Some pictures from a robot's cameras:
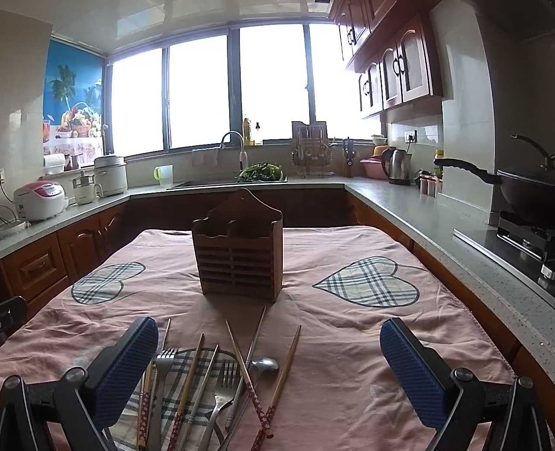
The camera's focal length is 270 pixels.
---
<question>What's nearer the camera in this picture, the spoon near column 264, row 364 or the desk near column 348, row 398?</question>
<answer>desk</answer>
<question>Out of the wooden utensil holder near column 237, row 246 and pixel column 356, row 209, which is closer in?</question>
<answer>wooden utensil holder near column 237, row 246</answer>
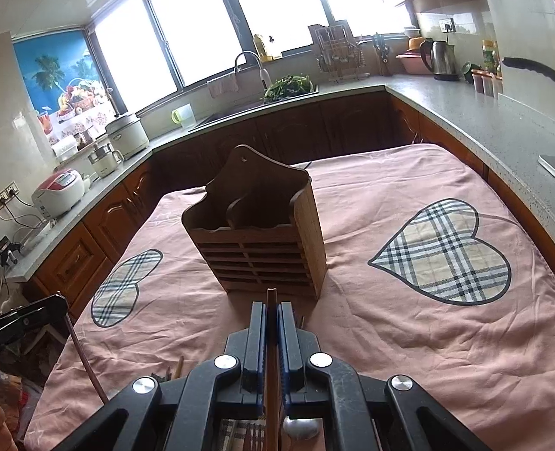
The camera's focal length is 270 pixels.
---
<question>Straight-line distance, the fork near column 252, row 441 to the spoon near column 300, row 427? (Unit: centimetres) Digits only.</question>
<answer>5.1</answer>
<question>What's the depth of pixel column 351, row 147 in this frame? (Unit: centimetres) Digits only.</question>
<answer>136.5</answer>
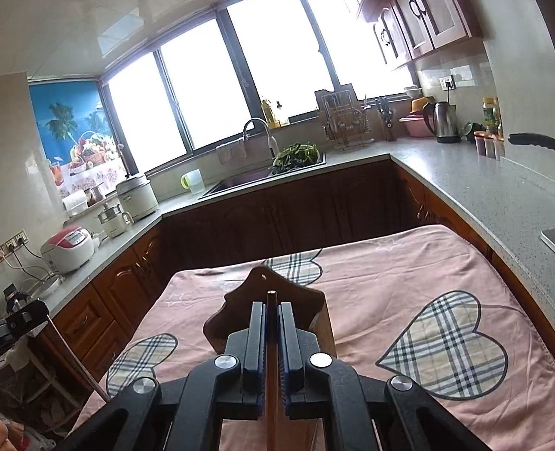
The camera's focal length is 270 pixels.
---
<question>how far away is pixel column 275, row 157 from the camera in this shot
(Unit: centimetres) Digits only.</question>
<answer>176.5</answer>
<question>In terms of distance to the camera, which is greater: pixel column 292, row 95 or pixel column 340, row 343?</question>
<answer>pixel column 292, row 95</answer>
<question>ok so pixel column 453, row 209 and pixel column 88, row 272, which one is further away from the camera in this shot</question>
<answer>pixel column 88, row 272</answer>
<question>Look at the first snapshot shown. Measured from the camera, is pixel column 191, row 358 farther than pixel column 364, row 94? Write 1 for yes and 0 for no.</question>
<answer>0</answer>
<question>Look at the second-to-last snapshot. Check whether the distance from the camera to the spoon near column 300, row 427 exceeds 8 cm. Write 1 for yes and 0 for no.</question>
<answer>1</answer>
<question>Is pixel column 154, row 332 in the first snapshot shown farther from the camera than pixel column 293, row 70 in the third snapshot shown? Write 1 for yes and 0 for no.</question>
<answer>0</answer>
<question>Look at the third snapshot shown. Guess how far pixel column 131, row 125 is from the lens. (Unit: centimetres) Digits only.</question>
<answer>217.6</answer>
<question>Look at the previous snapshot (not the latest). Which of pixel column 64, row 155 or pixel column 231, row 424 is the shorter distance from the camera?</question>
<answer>pixel column 231, row 424</answer>
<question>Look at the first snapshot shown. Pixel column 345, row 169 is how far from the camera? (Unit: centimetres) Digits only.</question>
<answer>190.8</answer>
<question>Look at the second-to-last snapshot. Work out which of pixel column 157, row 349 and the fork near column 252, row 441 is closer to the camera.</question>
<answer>fork near column 252, row 441</answer>
